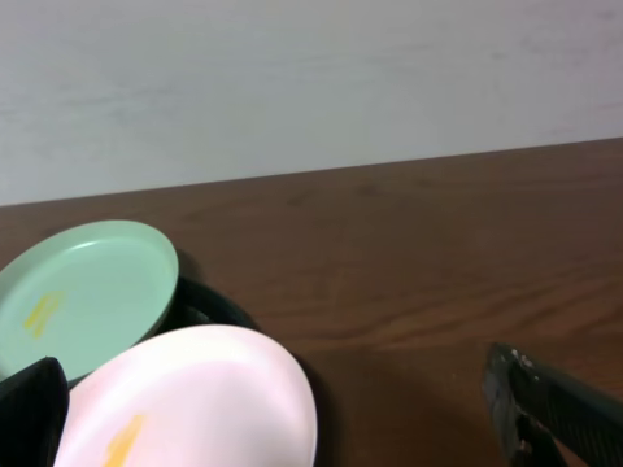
Is the plate at (x=77, y=299) right of the gripper or left of it?
Options: right | left
left
After a 10 cm push forward along its pointing axis, is the end effector still shy of the plate at (x=77, y=299)?
Options: No | Yes
Yes
